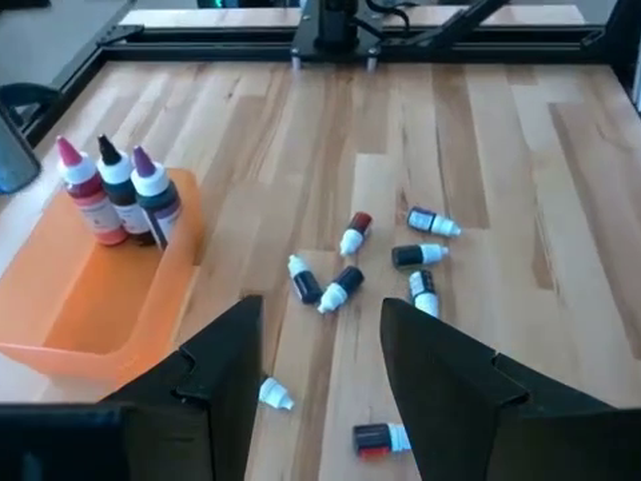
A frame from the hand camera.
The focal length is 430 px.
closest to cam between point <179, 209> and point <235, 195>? point <179, 209>
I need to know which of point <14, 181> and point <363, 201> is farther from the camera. point <363, 201>
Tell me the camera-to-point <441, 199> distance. 44.9 cm
